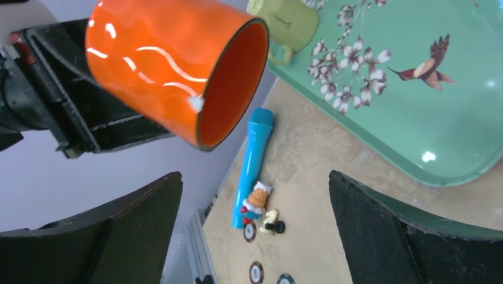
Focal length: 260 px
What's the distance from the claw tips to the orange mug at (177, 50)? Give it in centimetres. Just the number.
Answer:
8.5
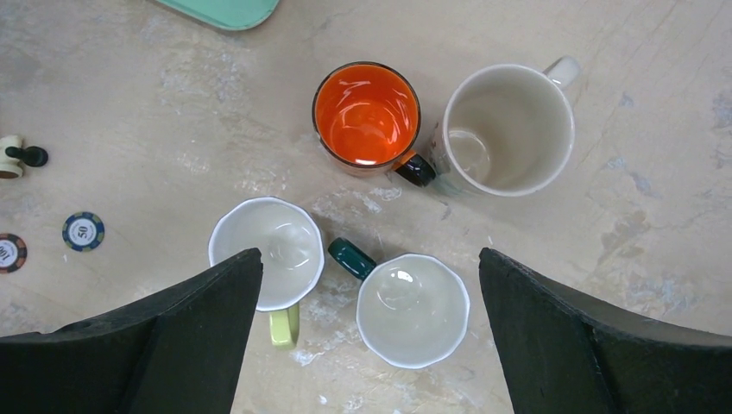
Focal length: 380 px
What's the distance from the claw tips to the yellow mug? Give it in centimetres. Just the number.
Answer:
15.7
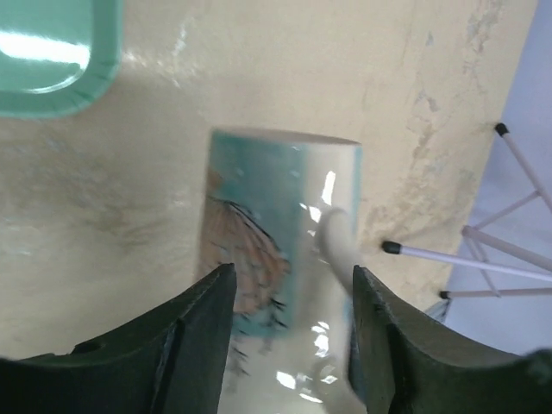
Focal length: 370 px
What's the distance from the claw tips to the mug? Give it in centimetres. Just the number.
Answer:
3.9
